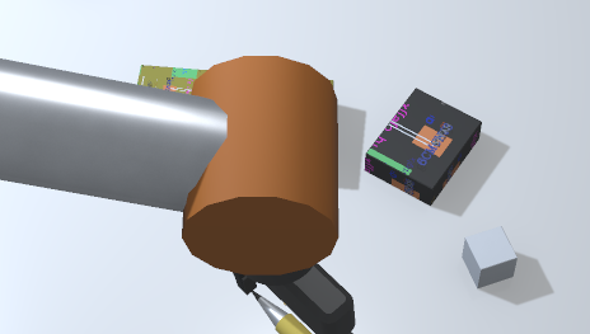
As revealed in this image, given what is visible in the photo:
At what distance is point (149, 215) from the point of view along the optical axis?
4.485 feet

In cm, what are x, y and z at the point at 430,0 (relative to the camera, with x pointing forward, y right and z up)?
(149.8, 13.1, 16.1)

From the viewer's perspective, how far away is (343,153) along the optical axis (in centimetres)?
140.2

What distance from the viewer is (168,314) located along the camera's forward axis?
1.312 metres

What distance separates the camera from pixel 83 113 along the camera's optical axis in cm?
91.0

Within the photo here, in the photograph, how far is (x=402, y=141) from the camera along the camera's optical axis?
137.3 centimetres

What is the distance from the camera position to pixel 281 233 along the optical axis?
930 mm

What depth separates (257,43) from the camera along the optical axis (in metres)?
1.471

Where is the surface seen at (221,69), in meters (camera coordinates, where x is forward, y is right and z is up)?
(0.956, -0.045, 0.060)

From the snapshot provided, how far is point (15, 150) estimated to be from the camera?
35.66 inches

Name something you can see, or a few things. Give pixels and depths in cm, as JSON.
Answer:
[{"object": "cube", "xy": [488, 257], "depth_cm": 130.2}, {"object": "box", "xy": [422, 146], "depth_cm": 137.0}]
